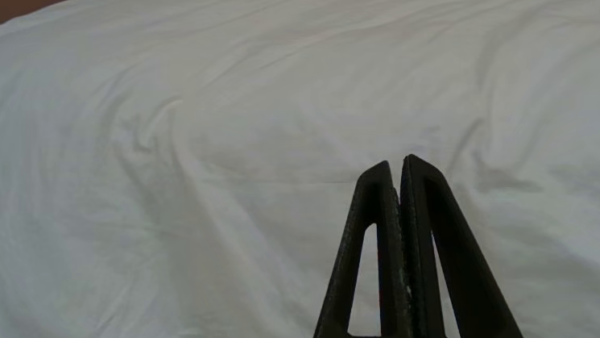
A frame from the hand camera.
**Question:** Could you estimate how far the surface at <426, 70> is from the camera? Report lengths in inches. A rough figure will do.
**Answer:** 20 in

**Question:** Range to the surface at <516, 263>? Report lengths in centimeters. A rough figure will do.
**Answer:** 42 cm

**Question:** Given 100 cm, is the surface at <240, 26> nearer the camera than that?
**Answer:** yes

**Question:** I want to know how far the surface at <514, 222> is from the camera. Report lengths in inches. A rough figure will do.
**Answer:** 17 in

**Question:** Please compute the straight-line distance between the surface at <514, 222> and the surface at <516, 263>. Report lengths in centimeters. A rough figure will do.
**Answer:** 3 cm

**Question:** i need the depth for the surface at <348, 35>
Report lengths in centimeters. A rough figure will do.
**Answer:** 59 cm

